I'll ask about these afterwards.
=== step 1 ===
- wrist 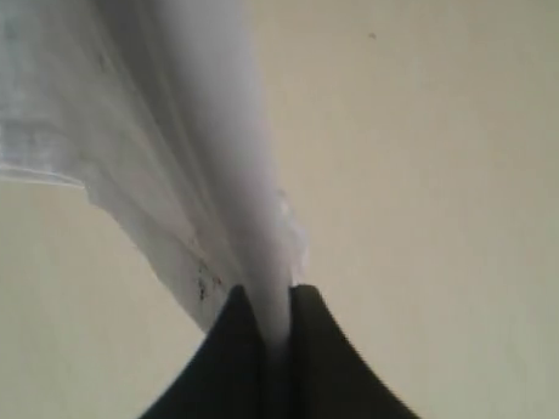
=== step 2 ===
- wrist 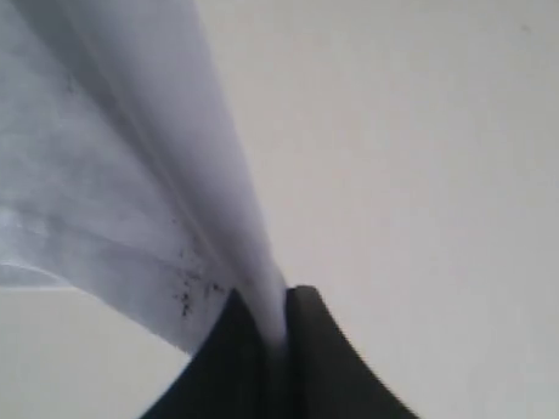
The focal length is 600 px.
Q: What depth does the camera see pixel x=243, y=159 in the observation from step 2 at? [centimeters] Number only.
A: 27.6
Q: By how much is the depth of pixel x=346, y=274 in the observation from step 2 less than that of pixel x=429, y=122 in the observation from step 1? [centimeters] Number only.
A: 4.9
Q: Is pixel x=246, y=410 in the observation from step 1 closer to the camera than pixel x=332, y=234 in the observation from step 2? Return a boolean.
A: true
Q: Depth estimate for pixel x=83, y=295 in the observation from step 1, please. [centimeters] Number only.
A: 30.1
